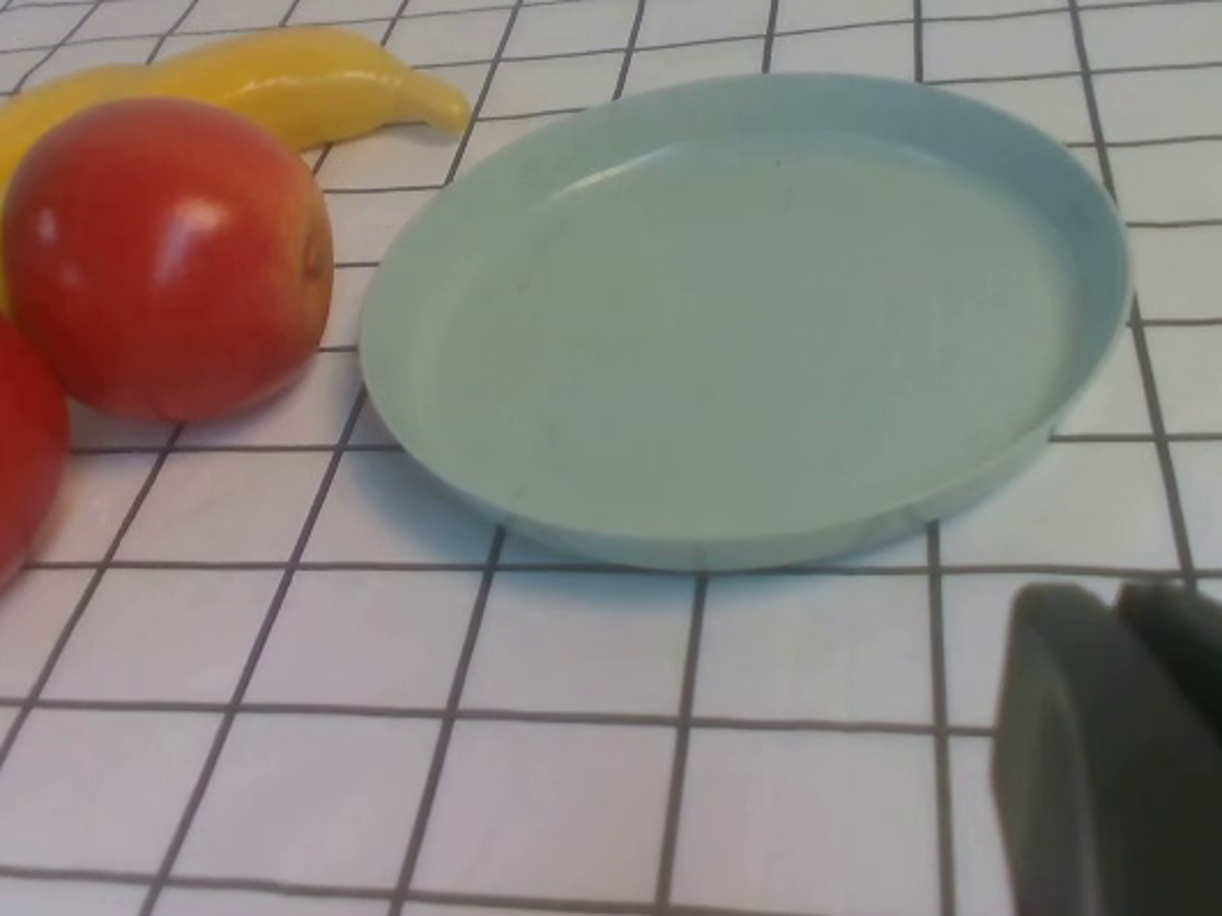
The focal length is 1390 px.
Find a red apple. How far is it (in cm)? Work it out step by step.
Location: (164, 235)
Edges: (3, 260), (332, 260)
Apparent span = 332 - 3 = 329 px
Actual span ≈ 7.9 cm
Distance = focal length · actual span / apparent span = 1390 · 7.9 / 329 = 33.4 cm
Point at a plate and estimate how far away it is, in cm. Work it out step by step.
Location: (742, 321)
Edges: (364, 377), (1129, 268)
Apparent span = √((1129 - 364)² + (377 - 268)²) = 773 px
Actual span ≈ 18.8 cm
Distance = focal length · actual span / apparent span = 1390 · 18.8 / 773 = 33.8 cm
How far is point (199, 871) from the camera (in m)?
0.274
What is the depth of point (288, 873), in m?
0.270
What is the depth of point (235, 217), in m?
0.333
